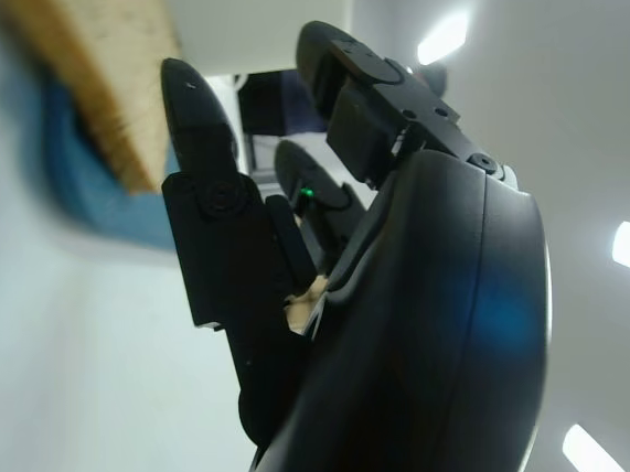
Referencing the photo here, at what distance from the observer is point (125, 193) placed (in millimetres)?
167

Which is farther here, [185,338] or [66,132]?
[185,338]

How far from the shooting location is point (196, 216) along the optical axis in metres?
0.08

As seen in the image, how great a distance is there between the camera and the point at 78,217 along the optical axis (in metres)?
0.14

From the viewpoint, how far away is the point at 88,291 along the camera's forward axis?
0.15m

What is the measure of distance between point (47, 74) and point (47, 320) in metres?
0.09

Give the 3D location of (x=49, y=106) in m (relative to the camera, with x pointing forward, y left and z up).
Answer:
(0.121, 0.100, 0.049)

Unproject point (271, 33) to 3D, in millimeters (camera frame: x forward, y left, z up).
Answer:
(284, 38, 178)

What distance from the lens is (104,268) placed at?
0.16 meters

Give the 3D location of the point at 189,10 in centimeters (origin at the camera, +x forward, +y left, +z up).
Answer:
(26.0, 10.1, 18.2)

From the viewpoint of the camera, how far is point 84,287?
0.15 m

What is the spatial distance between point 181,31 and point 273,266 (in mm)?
285

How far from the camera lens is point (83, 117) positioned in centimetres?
13.3

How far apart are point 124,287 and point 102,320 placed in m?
0.02

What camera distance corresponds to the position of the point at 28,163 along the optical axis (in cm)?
11.4

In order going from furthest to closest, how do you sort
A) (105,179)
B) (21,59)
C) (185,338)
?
(185,338), (105,179), (21,59)

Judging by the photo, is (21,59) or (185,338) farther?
(185,338)

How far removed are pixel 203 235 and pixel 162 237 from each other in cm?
16.2

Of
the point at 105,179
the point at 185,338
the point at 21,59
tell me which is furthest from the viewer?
the point at 185,338

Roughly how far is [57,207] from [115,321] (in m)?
0.07

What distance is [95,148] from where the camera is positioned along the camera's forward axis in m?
0.14

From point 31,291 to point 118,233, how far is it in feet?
0.18

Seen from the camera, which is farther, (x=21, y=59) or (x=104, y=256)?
(x=104, y=256)
